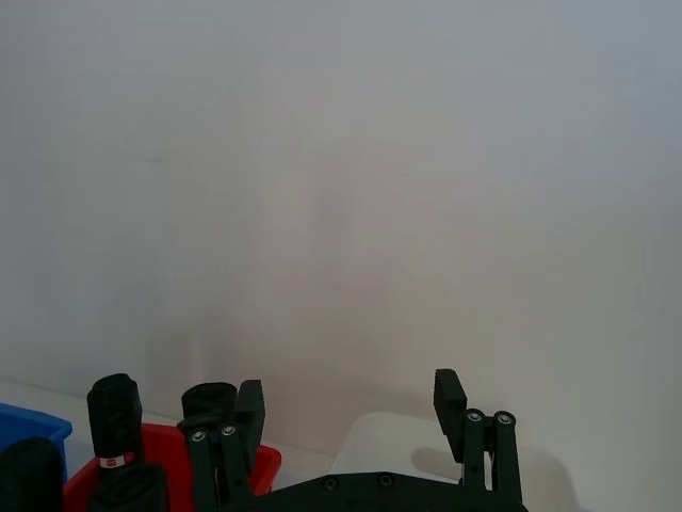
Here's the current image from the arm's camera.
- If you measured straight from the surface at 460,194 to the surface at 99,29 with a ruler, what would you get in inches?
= 17.4
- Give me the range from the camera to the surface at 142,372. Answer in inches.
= 22.7
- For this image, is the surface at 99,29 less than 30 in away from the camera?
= yes
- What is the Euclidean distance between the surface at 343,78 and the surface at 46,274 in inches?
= 19.0
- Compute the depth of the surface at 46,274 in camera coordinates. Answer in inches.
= 22.6
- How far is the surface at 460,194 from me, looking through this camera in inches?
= 16.3
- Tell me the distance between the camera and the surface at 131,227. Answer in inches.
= 20.6
